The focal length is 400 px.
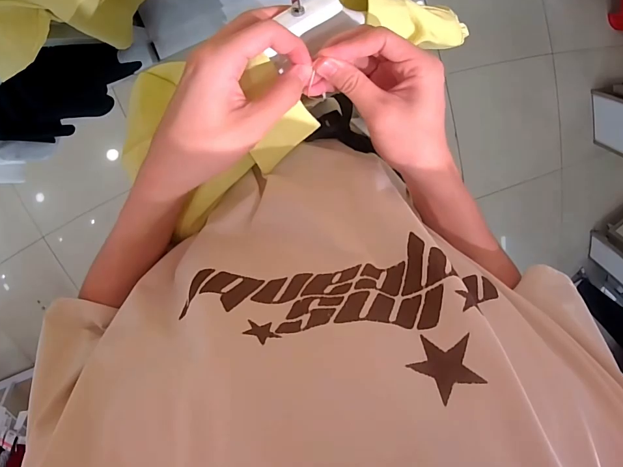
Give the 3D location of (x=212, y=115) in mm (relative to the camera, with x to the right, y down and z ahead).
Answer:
(-64, -78, 249)

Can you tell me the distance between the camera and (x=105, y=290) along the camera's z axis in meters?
0.33

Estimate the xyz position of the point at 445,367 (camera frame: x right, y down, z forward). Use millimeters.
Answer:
(77, 75, 210)

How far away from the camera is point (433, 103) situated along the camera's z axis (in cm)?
28.4

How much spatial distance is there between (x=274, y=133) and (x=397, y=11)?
0.17 metres

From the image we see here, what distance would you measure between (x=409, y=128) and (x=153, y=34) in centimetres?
122.4

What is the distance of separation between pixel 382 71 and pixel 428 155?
0.263 feet

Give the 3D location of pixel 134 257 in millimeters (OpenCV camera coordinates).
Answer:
(-148, 17, 310)

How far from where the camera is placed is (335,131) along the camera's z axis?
0.39 meters

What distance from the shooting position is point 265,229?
0.31 m

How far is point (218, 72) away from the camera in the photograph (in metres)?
0.24

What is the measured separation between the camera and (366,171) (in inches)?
12.98

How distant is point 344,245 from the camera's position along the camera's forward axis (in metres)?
0.29

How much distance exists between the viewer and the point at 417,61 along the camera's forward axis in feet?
0.88

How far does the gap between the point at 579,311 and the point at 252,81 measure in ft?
1.21

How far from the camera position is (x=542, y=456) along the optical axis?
0.16m
